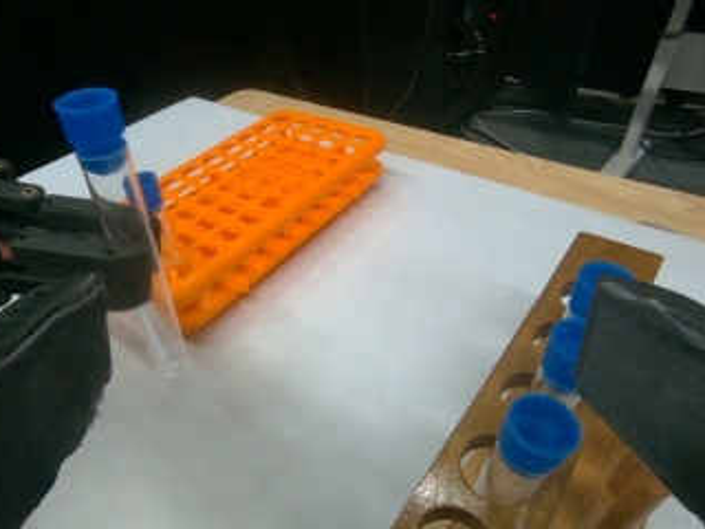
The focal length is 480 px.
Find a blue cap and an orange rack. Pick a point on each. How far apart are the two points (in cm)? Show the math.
Blue cap: at (540, 430), depth ~ 11.7 cm
Orange rack: at (263, 190), depth ~ 35.8 cm
Gap across the image ~ 12.6 cm
Depth gap = 35.8 - 11.7 = 24.1 cm
Straight-line distance = sqrt(gap across the image**2 + depth gap**2) = sqrt(12.6**2 + 24.1**2) = 27.2 cm
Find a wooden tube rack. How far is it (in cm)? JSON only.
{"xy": [602, 490], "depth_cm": 14.1}
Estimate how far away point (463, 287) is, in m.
0.326
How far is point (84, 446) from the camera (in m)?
0.264
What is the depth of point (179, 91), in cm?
145.6
